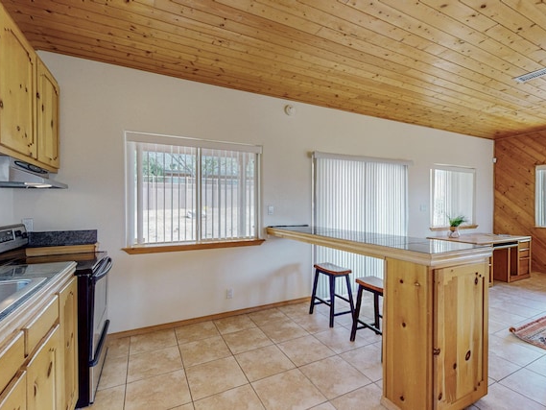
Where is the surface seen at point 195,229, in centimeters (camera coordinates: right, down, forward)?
(-85, 27, 313)

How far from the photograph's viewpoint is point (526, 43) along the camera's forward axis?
2327 mm

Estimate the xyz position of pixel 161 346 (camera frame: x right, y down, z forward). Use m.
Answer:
(-1.02, 1.30, 2.64)

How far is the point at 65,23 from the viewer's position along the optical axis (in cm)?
214

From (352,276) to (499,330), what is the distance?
5.56 feet

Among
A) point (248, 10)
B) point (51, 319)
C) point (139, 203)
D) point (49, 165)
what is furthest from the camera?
point (139, 203)

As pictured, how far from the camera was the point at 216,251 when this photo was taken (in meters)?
3.20

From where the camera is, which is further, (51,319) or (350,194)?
(350,194)

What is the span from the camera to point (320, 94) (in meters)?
3.42

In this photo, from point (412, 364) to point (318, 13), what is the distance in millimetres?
2360

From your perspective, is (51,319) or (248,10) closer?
(51,319)

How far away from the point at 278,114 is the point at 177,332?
2.72 m

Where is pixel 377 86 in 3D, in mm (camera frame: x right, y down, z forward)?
(1205, -1356, 3217)

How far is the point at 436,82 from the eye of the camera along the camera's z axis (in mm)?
3099

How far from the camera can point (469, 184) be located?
543 centimetres

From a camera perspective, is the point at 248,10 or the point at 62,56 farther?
the point at 62,56

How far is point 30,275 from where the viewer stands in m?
1.56

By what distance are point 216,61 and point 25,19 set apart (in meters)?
1.39

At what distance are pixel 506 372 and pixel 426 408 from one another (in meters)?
1.13

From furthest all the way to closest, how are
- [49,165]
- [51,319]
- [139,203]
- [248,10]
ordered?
[139,203] → [49,165] → [248,10] → [51,319]

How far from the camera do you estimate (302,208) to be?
3.69 m

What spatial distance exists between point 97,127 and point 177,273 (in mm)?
1623

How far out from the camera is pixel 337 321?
3.12m
